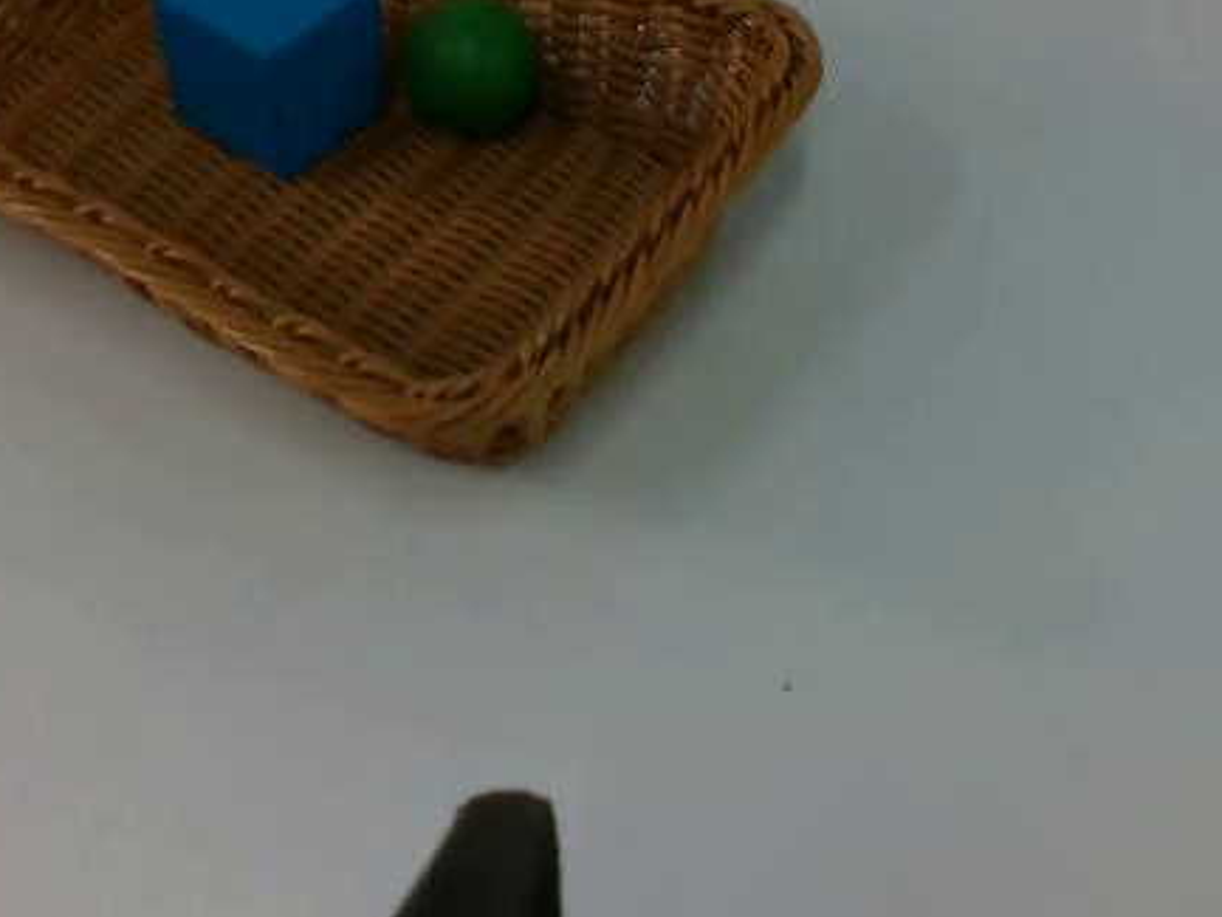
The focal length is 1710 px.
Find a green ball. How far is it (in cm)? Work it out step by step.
Position in the image: (472, 52)
Edges: (404, 63), (537, 63)
Size in the image = 537 - 404 = 133 px
True size ≈ 4.3 cm
Depth = focal length · true size / size in the image = 1710 · 4.3 / 133 = 55.3 cm
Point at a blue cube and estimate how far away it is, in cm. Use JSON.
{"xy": [272, 23], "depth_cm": 52.4}
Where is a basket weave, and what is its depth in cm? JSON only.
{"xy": [441, 283], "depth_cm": 52.9}
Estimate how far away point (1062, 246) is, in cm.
55.6
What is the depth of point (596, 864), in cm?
41.8
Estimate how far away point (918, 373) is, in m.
0.52
